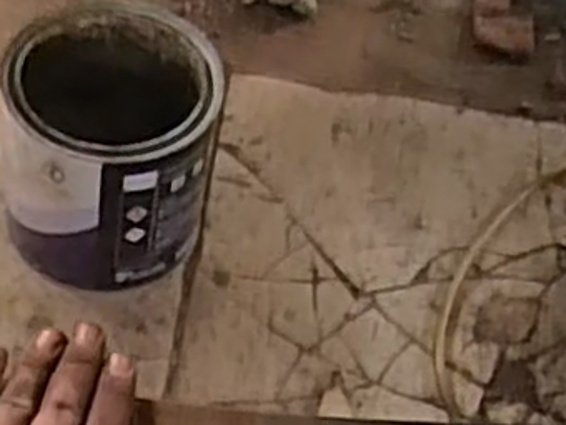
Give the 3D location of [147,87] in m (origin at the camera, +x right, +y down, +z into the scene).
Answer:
(-0.101, -0.093, 0.830)

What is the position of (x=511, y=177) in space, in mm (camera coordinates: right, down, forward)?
(175, -27, 901)

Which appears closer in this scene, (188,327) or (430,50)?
(188,327)

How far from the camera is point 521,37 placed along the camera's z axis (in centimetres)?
98.0

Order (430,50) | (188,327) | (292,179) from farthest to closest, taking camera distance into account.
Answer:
(430,50) → (292,179) → (188,327)

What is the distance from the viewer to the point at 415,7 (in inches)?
38.98

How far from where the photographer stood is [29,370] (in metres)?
0.469

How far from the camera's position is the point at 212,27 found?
3.160ft

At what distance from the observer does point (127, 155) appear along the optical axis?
69.4 cm

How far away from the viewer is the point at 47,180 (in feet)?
2.319

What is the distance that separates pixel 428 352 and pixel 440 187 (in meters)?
0.143

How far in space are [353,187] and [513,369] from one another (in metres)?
0.180

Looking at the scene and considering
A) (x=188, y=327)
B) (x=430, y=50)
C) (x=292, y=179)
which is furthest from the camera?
(x=430, y=50)

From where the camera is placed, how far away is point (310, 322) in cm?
81.1

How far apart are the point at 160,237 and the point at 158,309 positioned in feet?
0.200

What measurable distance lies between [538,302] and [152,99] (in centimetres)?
31.9

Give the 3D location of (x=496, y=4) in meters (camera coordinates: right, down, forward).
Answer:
(0.181, -0.178, 1.001)

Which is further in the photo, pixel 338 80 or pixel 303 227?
pixel 338 80

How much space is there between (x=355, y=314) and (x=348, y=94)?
0.205 m

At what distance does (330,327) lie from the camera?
811 mm

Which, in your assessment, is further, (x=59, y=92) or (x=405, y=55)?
(x=405, y=55)

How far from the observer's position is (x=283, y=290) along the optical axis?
821 mm

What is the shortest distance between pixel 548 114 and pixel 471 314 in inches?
7.85
